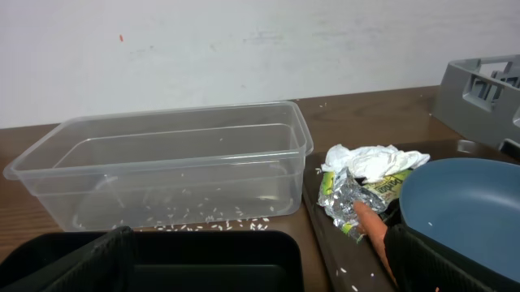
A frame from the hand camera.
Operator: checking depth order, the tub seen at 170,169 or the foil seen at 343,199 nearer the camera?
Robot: tub
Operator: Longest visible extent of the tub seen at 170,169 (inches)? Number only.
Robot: 11.7
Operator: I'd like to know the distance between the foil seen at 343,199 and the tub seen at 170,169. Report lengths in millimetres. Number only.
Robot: 195
